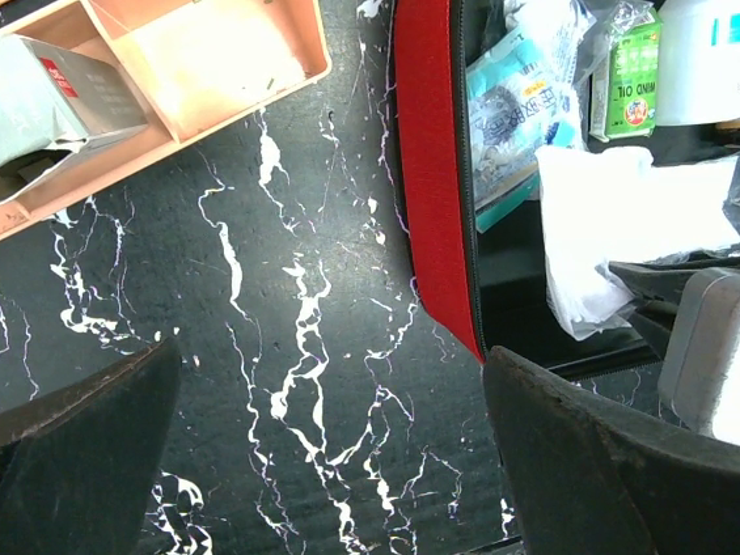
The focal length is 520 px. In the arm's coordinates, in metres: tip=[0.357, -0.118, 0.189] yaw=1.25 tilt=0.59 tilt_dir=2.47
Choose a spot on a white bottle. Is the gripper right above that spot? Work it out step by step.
White bottle: at (706, 12)
Spot straight below the gripper: (271, 227)
Offset right in the picture ≈ 0.231 m
Offset up in the picture ≈ 0.116 m
Picture right, in the arm's axes = (cos(yaw), sin(yaw)) = (cos(1.25), sin(1.25)) = (0.315, 0.949)
Picture up, in the arm's axes = (-sin(yaw), cos(yaw)) = (-0.949, 0.315)
Move = offset right * picture right + offset up * picture up = 0.231 * (0.315, 0.949) + 0.116 * (-0.949, 0.315) = (-0.037, 0.256) m
New position = tip + move = (0.357, -0.118) + (-0.037, 0.256) = (0.320, 0.138) m
Distance to move = sqrt((-0.037)^2 + 0.256^2) = 0.259 m
Lined up (within 0.02 m)? 0.259 >= 0.02, so no
